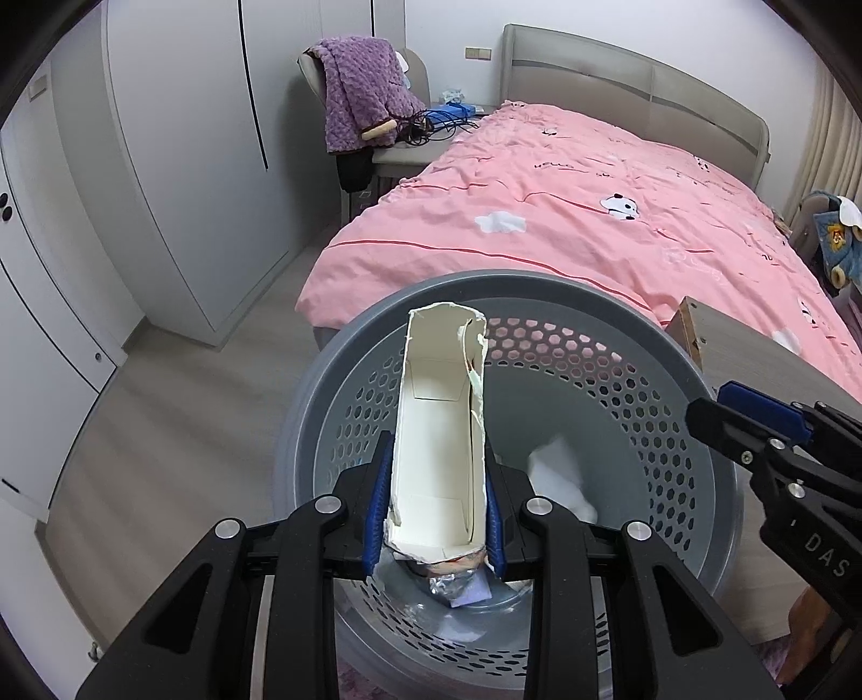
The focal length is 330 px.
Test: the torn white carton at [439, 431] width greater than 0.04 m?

no

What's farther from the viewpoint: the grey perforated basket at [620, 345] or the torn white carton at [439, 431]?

the grey perforated basket

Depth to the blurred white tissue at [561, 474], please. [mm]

279 mm

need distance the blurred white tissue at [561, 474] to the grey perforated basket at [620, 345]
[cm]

13.2 cm

